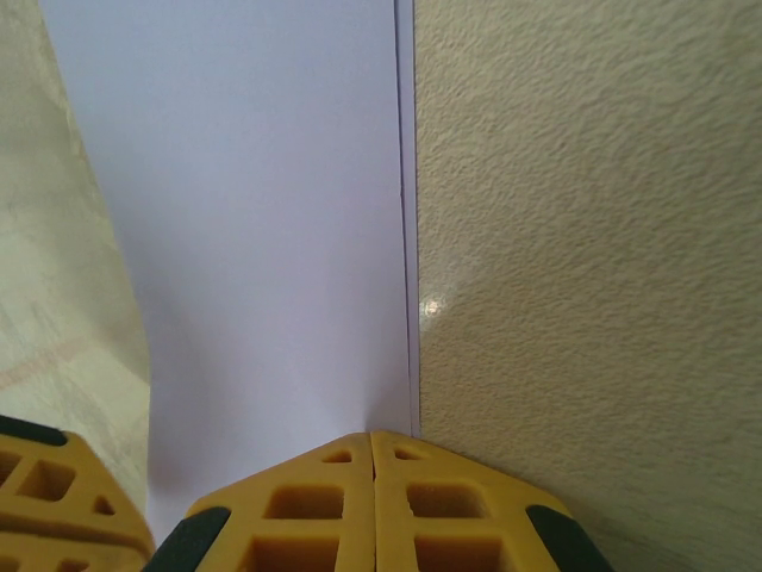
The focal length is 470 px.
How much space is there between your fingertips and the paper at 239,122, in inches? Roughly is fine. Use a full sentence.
The gap between the jaw tips and the paper at 239,122 is about 3 in.
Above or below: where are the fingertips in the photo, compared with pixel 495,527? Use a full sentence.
The fingertips appear above pixel 495,527 in the photo.
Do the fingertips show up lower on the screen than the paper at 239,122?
Yes.
